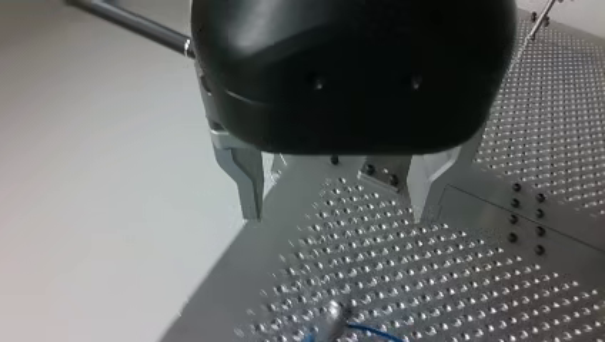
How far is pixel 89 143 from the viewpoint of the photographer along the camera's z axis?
1.581 ft

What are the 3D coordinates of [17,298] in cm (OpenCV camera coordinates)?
(-22.4, 8.8, 33.6)

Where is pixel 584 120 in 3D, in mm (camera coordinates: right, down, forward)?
(442, -103, 695)

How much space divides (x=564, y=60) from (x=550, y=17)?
0.827ft

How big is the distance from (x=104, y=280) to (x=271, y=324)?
0.144 m

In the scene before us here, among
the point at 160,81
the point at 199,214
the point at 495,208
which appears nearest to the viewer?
the point at 199,214

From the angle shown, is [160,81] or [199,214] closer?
[199,214]

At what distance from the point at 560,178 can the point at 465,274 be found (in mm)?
242

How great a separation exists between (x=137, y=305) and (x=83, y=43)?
0.438m

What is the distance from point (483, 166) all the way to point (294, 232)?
28.2 cm

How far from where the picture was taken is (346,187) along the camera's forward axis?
48.3cm

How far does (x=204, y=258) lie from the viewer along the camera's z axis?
0.398 metres

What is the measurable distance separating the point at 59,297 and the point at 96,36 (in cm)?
44.2

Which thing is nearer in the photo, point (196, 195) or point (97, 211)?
point (97, 211)

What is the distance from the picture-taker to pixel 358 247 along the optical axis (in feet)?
1.400

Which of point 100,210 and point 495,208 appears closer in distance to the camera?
point 100,210

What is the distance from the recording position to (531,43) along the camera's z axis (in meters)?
0.874

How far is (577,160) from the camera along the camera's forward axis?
61.1 cm

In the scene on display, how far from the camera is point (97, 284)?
357 mm

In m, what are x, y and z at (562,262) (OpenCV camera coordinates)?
(0.273, 0.084, 0.465)

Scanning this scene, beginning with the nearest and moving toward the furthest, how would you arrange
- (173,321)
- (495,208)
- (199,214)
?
(173,321), (199,214), (495,208)

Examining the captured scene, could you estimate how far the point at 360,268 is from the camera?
41.1 centimetres

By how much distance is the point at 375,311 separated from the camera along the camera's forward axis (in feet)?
1.250
